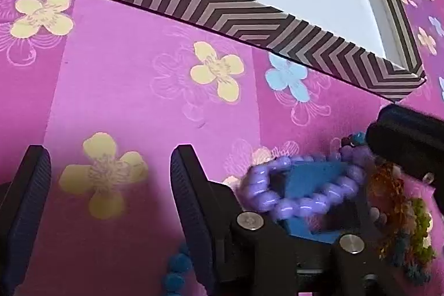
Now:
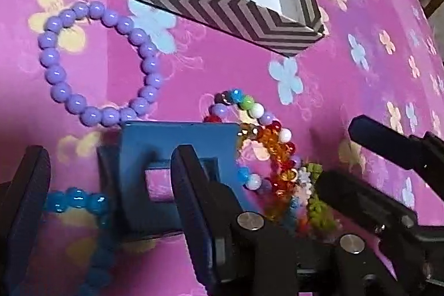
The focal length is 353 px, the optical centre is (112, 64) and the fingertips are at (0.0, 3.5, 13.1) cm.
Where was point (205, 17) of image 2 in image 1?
[331, 68]
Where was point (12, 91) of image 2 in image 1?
[181, 138]
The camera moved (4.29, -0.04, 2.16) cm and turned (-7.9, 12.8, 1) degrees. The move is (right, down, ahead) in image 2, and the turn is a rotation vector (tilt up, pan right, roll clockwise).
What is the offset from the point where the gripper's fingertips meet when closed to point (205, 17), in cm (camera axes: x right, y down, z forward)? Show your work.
Same point in image 1: (331, 68)
Lens distortion: too large to triangulate
Depth ≈ 21.5 cm
Right of the camera ≈ 5.9 cm
Down from the camera ≈ -2.9 cm
From the fingertips = (right, down, depth) − fingertips = (5.9, -2.9, 21.5) − (0.0, 3.5, 13.1) = (5.9, -6.4, 8.4) cm
Between the fingers? no
